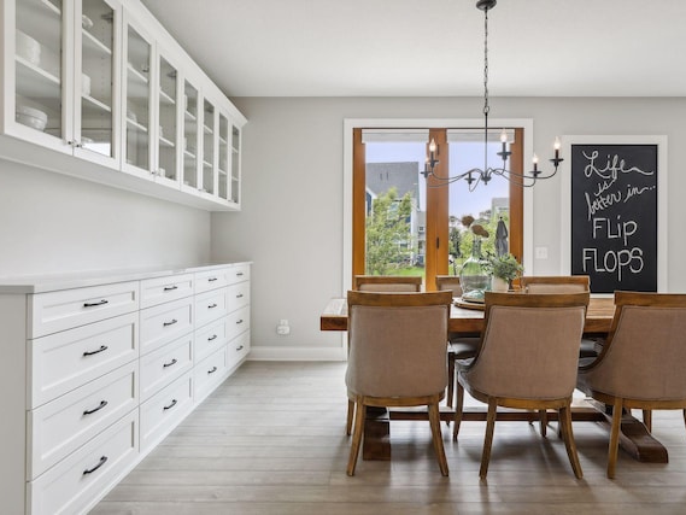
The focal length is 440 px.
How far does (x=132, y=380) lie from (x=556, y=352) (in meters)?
2.01

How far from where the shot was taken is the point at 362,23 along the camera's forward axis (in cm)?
293

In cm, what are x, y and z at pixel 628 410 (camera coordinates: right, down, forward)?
(172, 92, 262)

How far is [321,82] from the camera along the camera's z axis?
3968mm

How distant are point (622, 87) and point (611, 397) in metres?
3.18

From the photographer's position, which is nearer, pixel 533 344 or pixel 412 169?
pixel 533 344

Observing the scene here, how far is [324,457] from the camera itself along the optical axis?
2333 millimetres

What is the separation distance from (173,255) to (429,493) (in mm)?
2620

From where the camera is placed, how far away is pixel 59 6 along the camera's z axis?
5.89 ft

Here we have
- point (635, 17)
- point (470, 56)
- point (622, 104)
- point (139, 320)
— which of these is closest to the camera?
point (139, 320)

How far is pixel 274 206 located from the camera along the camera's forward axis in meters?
4.36

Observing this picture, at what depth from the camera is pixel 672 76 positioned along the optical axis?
3744mm

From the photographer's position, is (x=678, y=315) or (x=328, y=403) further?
(x=328, y=403)

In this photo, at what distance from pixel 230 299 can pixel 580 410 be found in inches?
105

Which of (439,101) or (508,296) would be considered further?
(439,101)

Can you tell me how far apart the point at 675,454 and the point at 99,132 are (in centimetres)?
337

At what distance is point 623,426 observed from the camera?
2452 mm

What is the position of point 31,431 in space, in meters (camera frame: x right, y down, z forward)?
(-1.06, 0.59, 1.52)

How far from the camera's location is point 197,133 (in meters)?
3.24

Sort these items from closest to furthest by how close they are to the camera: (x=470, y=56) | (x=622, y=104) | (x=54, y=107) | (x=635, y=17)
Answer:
(x=54, y=107) < (x=635, y=17) < (x=470, y=56) < (x=622, y=104)

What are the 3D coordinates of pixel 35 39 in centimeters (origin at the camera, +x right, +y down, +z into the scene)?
(-117, -83, 170)

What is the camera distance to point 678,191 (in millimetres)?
4214

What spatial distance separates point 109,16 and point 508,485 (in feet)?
9.59
